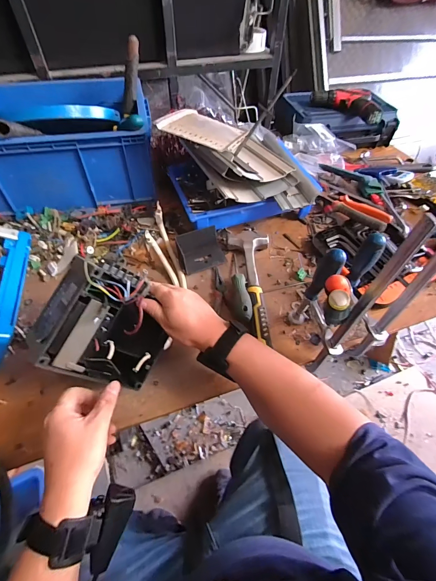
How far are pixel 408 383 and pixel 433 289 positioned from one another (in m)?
0.696

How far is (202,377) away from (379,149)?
94.0cm

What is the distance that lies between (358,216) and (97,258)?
1.908 feet

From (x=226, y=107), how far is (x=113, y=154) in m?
0.789

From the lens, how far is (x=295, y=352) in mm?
525

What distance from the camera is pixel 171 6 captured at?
0.750 meters

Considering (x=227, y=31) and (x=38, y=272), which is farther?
(x=227, y=31)

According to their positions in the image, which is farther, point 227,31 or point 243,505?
point 227,31

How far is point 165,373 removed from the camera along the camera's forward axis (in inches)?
19.53

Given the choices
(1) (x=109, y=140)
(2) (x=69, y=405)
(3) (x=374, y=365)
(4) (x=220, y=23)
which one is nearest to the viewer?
(2) (x=69, y=405)

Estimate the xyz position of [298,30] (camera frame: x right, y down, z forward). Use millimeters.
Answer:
(398, -1285, 1393)

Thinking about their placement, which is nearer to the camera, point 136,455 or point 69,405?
point 69,405

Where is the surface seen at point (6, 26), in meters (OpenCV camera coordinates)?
(-0.521, -0.649, 0.696)

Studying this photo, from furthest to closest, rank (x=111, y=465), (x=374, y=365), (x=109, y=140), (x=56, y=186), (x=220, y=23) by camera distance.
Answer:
(x=374, y=365) → (x=111, y=465) → (x=220, y=23) → (x=56, y=186) → (x=109, y=140)

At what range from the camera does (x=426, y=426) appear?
40.89 inches

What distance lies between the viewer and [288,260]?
64.1 centimetres

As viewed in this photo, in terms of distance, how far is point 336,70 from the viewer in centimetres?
149.0

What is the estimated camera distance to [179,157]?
743 mm

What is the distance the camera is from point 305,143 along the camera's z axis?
2.735 feet

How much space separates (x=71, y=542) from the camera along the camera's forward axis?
29.1 centimetres

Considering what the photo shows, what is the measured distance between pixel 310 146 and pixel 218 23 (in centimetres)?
49.0

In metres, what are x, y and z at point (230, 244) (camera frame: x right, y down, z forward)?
(0.026, -0.101, 0.638)

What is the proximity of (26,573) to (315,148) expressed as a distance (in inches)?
38.12
